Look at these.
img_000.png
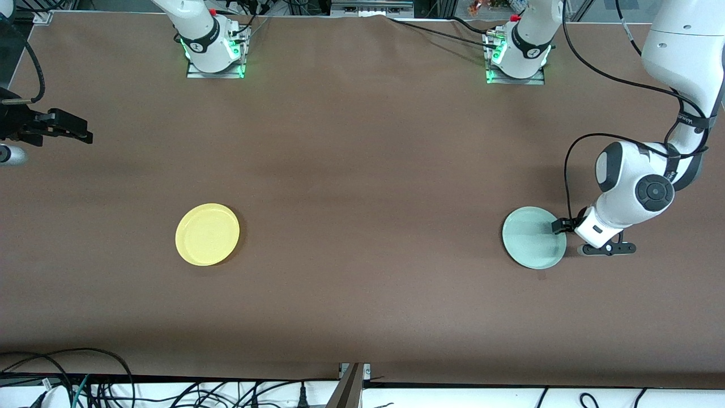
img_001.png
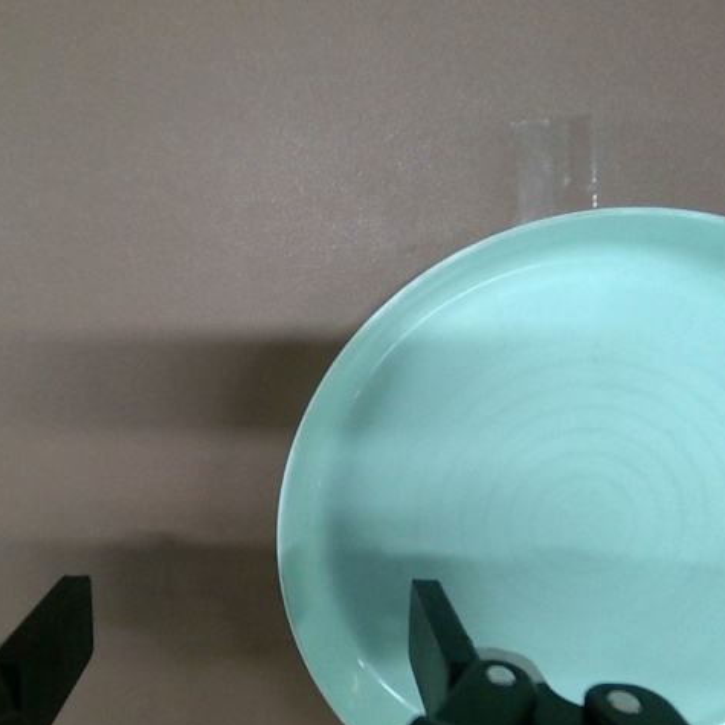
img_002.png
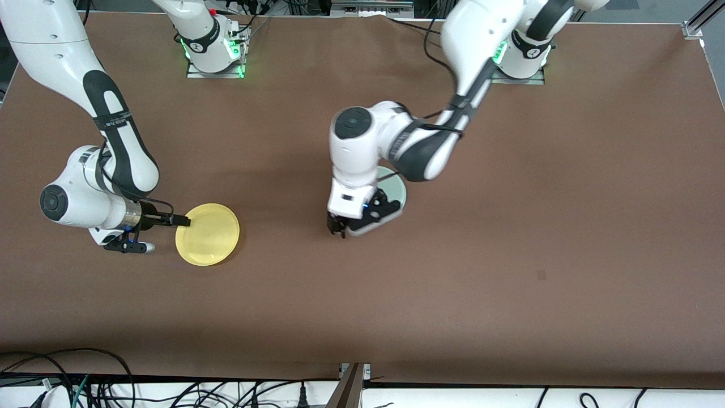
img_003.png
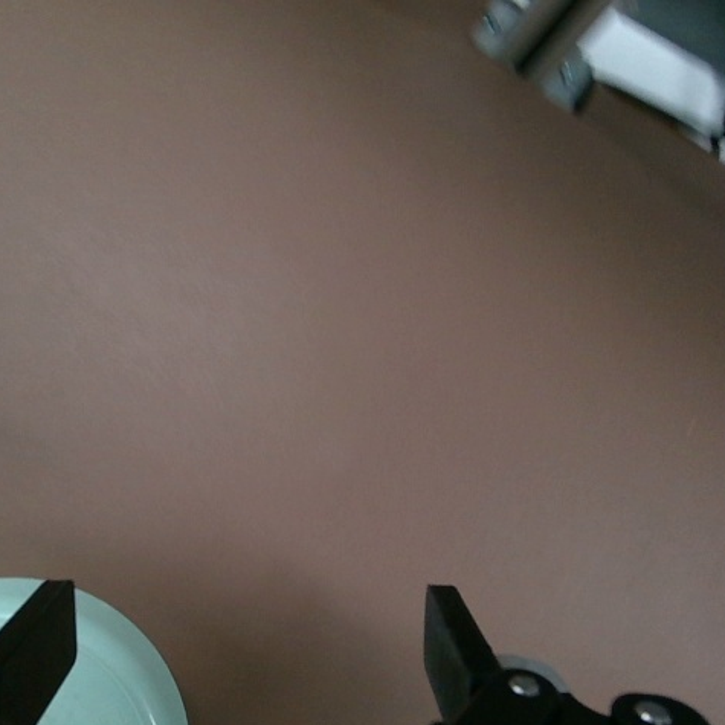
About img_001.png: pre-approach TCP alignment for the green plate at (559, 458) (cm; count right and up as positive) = +8.8, +3.7
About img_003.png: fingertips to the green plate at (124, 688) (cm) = 15.6
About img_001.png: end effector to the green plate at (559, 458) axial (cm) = 0.9
